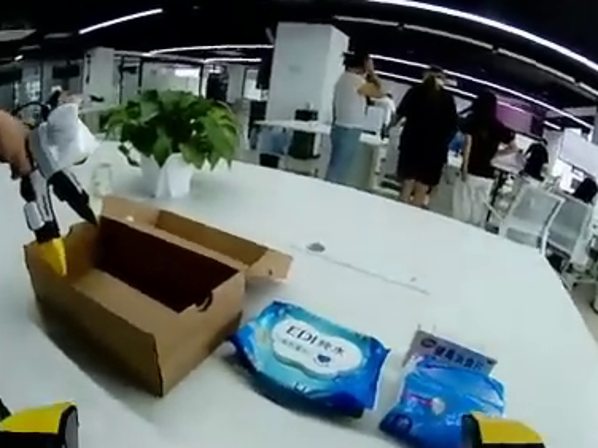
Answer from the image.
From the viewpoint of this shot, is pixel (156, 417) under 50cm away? Yep
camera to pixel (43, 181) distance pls About 31cm.
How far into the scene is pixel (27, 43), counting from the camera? Looks like 408cm.
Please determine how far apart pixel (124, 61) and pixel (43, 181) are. Looks like 655cm.
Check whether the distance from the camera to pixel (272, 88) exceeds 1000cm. Nope
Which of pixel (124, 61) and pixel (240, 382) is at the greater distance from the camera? The farther one is pixel (124, 61).
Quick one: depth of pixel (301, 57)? Somewhere near 544cm.
